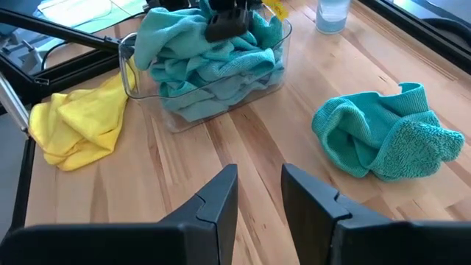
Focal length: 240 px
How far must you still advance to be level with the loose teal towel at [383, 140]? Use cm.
Looks like 16.6 cm.

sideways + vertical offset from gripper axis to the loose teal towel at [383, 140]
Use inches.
Shift 6.3 in right and 2.0 in down.

